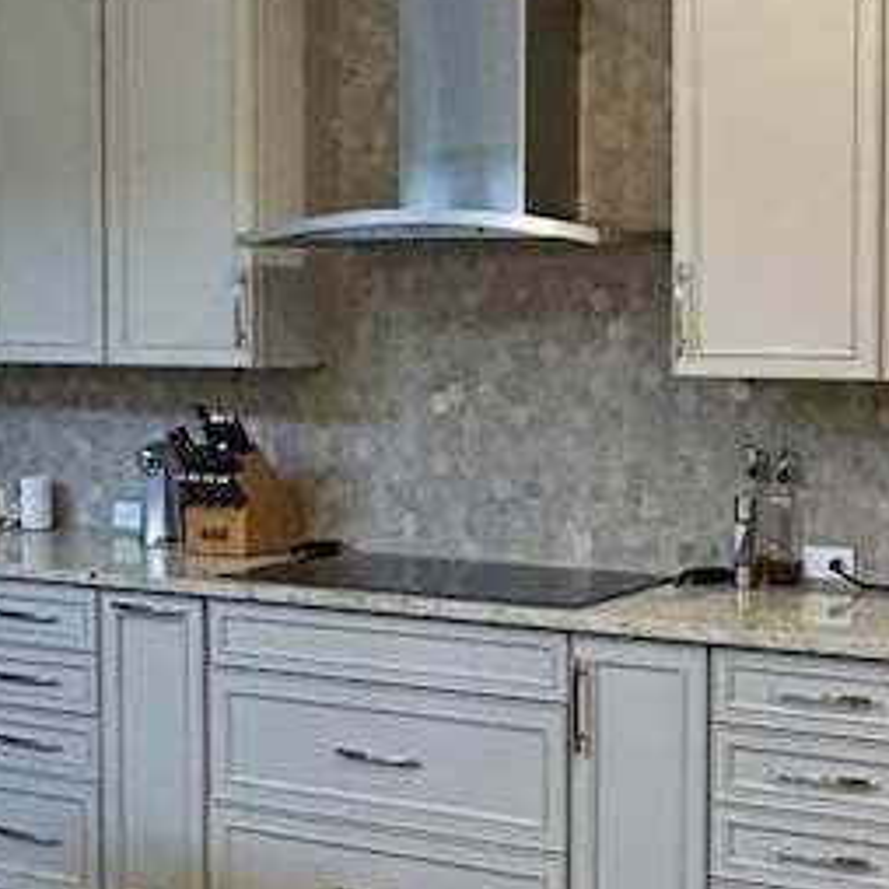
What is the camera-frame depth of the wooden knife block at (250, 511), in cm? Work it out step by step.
Opposite edges: (180, 514), (302, 514)
Physical size across the view ≈ 29.1 cm
Size in pixels = 302 - 180 = 122 px
Focal length ≈ 2020 px
Depth = focal length × physical size / size in pixels = 2020 × 29.1 / 122 = 481.8 cm
